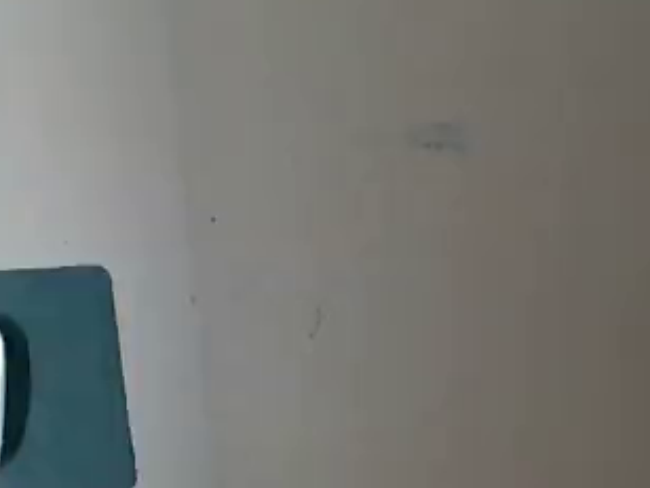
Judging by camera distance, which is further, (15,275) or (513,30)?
(15,275)

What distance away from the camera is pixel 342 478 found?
568 millimetres

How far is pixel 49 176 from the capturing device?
0.576 meters

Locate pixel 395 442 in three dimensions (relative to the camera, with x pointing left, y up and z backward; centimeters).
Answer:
(-5.0, -14.0, -56.3)

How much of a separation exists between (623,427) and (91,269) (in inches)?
15.17

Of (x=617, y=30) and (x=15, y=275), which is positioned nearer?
(x=617, y=30)

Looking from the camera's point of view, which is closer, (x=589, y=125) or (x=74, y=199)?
(x=589, y=125)

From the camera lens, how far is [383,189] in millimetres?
555

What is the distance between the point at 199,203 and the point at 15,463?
232 millimetres

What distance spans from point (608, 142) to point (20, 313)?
0.419 m

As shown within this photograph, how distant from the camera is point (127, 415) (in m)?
0.580

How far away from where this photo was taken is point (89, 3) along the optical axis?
22.30 inches

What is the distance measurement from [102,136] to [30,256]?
98mm

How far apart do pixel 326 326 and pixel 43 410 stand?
0.693 feet

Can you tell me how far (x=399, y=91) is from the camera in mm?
551

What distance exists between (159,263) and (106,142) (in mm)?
87

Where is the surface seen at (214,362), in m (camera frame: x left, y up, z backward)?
(0.077, -0.083, -0.572)

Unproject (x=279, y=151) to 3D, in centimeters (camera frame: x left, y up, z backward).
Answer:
(2.9, 6.1, -56.0)

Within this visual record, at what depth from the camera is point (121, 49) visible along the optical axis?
566 mm

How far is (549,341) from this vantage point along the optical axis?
21.63 inches

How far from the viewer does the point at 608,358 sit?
546 millimetres
